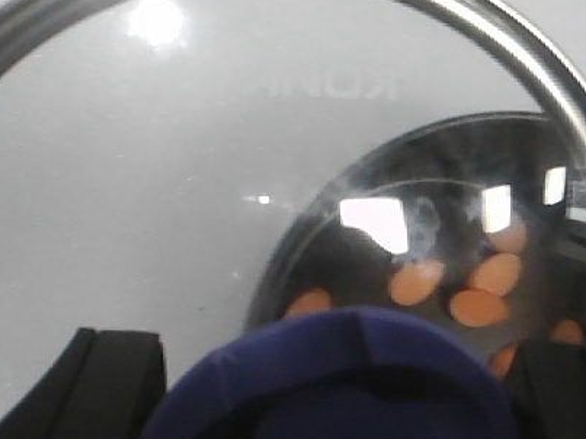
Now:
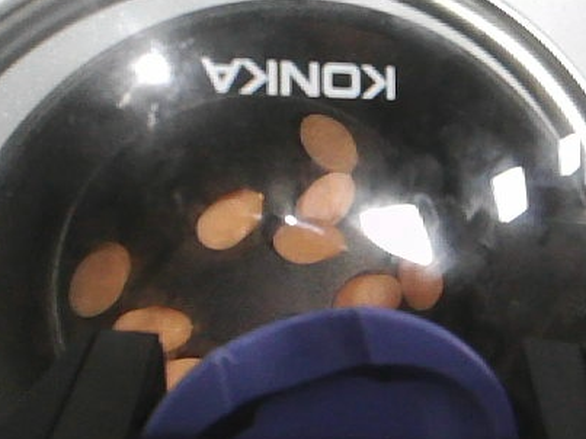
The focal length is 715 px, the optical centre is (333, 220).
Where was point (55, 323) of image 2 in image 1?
hidden
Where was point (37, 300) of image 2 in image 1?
hidden
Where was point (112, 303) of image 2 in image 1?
hidden
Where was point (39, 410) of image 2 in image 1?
on the gripper
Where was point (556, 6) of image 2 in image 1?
out of view
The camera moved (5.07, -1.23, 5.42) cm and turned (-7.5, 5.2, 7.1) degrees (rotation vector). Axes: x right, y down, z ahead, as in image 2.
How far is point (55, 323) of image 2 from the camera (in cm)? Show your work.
Same point in image 1: hidden, so can't triangulate
Depth by eye ≈ 23.7 cm
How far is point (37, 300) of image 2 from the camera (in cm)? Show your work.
Same point in image 1: hidden, so can't triangulate
Depth by eye ≈ 23.3 cm
